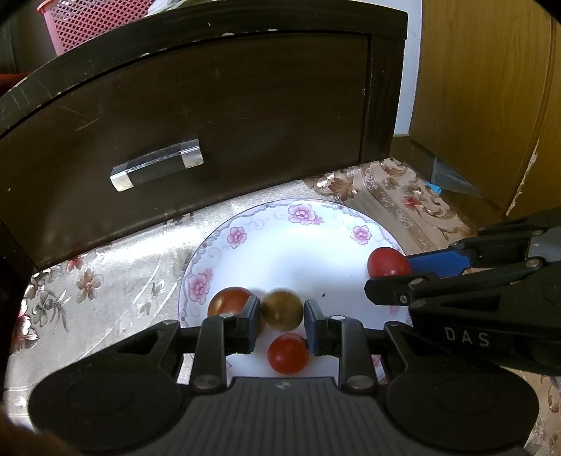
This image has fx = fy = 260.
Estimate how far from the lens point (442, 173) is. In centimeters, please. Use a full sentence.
The distance between the lens and point (442, 173) is 68.5 cm.
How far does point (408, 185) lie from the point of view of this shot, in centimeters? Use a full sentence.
Point (408, 185) has a depth from the camera of 29.2 cm.
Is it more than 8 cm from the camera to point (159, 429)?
no
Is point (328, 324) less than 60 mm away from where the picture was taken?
no
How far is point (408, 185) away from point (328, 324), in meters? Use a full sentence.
distance from point (408, 185) to point (328, 324) is roughly 0.251 m
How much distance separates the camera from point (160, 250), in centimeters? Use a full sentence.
The camera is separated from point (160, 250) by 24.9 cm.
